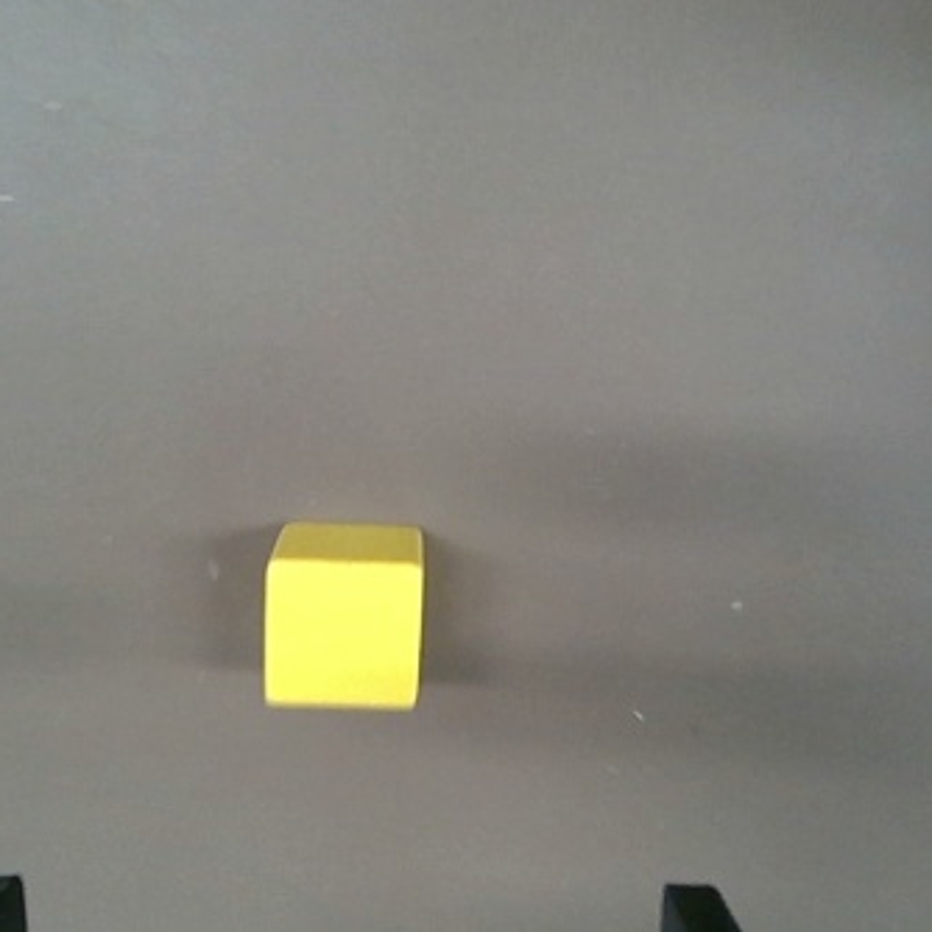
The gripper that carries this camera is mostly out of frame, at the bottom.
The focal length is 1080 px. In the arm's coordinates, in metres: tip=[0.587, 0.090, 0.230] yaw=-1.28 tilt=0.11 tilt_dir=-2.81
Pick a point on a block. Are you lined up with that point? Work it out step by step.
Block: pixel (341, 581)
Where the gripper would land: (382, 579)
Offset right in the image: about -0.013 m
Offset up in the image: about 0.000 m
Image right, in the arm's axes = (cos(yaw), sin(yaw)) = (cos(-1.28), sin(-1.28)) = (0.287, -0.958)
Image up, in the arm's axes = (-sin(yaw), cos(yaw)) = (0.958, 0.287)
Move = offset right * image right + offset up * image up = -0.013 * (0.287, -0.958) + 0.000 * (0.958, 0.287) = (-0.004, 0.012) m
Goal = tip + move = (0.587, 0.090) + (-0.004, 0.012) = (0.583, 0.102) m
Distance to move = sqrt((-0.004)^2 + 0.012^2) = 0.013 m
Lined up (within 0.02 m)? 0.013 < 0.02, so yes
